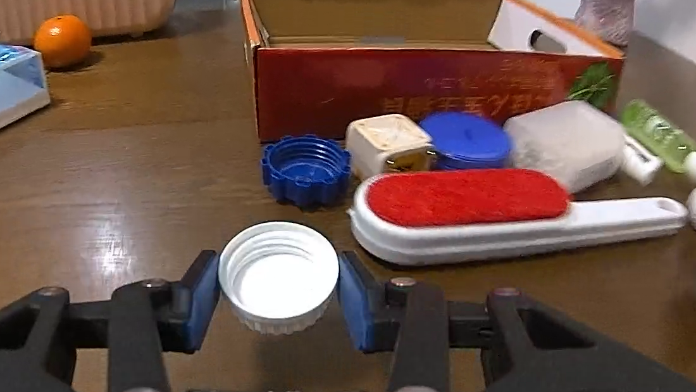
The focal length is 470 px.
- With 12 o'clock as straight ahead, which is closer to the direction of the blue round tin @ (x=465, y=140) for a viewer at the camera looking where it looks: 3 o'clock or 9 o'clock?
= 3 o'clock
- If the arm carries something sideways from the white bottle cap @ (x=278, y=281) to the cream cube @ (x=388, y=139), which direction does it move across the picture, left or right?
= right
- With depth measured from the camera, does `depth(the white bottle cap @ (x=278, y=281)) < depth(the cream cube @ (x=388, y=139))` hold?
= yes
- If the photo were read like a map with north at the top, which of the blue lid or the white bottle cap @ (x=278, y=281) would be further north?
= the blue lid
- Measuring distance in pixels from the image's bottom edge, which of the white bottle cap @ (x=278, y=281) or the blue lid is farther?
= the blue lid
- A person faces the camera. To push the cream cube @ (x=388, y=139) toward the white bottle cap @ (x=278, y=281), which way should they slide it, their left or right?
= right
